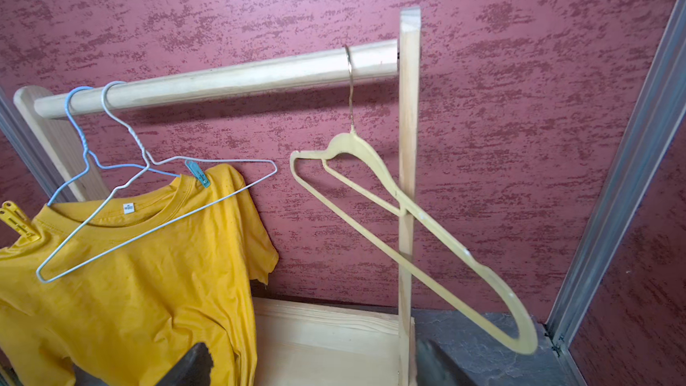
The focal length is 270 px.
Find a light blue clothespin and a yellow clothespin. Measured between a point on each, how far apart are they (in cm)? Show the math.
Light blue clothespin: at (198, 173), depth ≈ 48.6 cm
Yellow clothespin: at (17, 223), depth ≈ 35.9 cm
Gap in the image plane ≈ 20.2 cm
Depth gap = 48.6 − 35.9 = 12.7 cm
Total distance = √(gap in the image plane² + depth gap²) = √(20.2² + 12.7²) = 23.9 cm
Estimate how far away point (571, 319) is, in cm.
54.6
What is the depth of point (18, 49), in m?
0.544
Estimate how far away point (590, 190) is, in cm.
44.8
